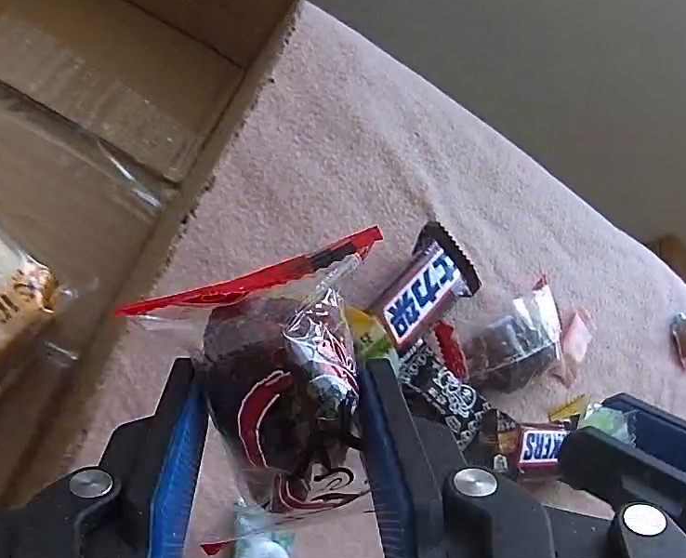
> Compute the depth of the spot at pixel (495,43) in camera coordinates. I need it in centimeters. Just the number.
71.2
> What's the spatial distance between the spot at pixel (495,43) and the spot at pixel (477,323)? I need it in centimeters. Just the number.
56.6
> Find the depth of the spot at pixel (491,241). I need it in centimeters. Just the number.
30.6
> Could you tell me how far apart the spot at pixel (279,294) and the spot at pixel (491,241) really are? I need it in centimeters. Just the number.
21.7
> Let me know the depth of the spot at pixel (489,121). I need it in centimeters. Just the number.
83.0
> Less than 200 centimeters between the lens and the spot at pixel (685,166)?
yep
